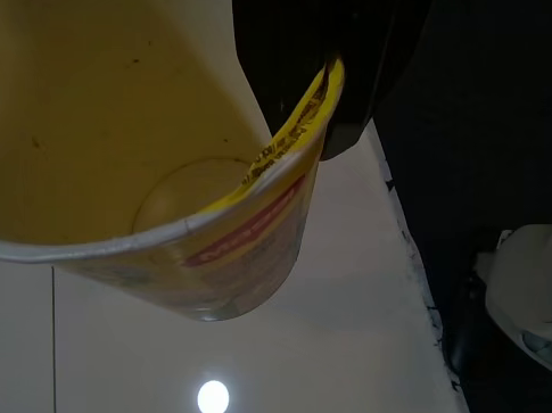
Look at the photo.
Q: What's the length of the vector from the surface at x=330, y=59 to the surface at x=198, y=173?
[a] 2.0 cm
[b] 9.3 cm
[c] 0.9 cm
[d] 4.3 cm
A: b
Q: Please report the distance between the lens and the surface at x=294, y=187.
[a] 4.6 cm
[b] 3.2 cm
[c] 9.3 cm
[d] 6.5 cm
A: d
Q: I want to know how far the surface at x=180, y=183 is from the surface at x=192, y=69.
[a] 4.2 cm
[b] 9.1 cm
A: a
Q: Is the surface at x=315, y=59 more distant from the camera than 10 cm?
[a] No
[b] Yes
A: a
